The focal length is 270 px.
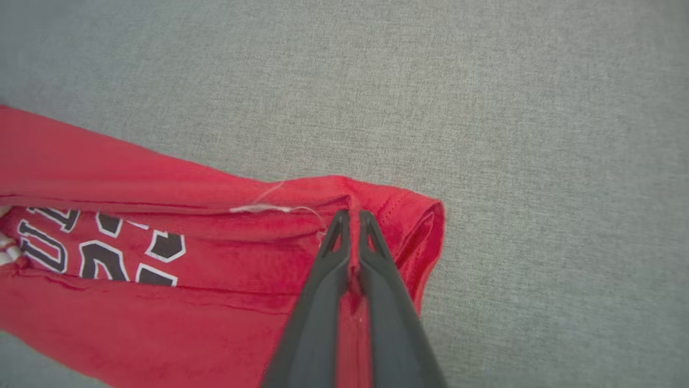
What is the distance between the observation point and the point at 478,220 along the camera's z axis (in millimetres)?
135

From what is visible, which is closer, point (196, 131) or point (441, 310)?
point (441, 310)

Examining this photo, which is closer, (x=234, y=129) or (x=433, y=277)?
(x=433, y=277)

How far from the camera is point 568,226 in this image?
5.03 inches

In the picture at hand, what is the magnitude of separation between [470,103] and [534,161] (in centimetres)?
4.6

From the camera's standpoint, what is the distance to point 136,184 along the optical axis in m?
0.163

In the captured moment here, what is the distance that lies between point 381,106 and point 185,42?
0.531ft

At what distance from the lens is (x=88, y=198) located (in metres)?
0.164

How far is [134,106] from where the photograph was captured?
0.634ft

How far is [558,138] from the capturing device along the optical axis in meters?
0.138

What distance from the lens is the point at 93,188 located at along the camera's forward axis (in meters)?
0.166

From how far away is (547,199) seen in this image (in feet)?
0.433

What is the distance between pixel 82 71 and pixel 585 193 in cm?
37.3

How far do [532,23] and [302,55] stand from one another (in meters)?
0.146

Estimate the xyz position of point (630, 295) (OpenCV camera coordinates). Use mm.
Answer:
(135, 48, 117)

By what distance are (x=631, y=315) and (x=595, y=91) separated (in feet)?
0.384

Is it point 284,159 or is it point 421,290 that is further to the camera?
point 284,159

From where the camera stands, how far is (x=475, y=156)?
14.2cm

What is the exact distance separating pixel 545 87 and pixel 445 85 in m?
0.055

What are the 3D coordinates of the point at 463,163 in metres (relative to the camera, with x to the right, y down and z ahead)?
(0.065, -0.016, 0.143)

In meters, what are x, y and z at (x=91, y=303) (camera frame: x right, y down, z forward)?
(-0.153, 0.068, 0.154)
